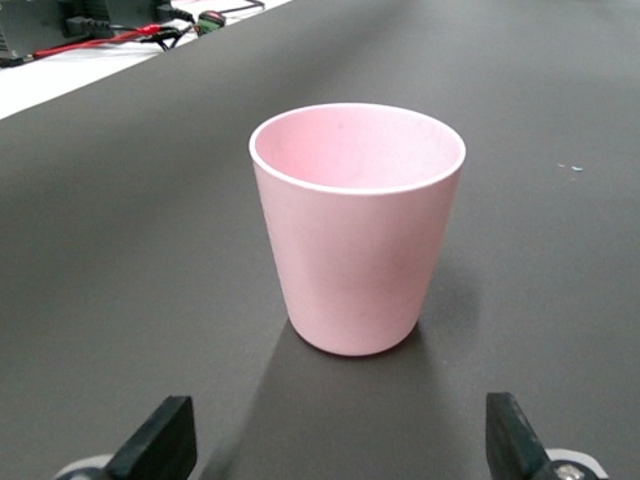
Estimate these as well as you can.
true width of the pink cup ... 6.1 centimetres
